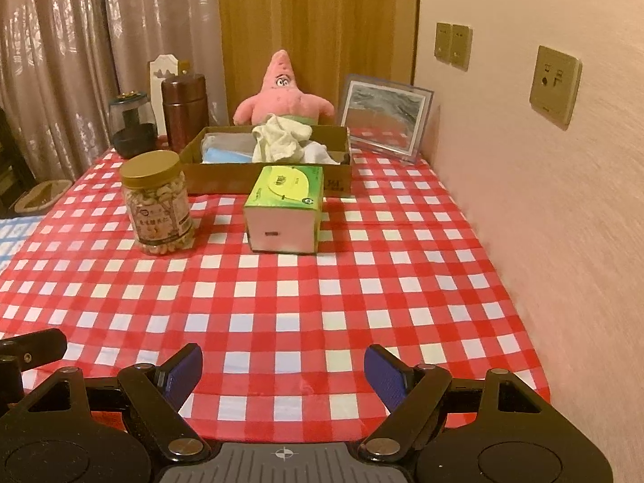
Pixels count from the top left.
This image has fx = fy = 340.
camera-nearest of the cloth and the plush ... the cloth
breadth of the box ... 10.0 centimetres
